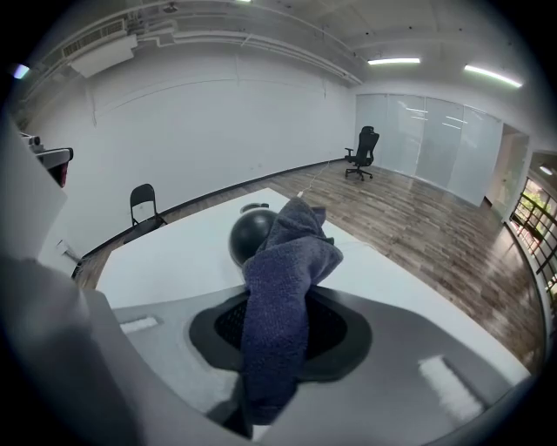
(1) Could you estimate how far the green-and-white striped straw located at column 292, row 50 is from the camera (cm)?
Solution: not in this picture
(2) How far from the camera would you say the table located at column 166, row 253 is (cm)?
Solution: 23
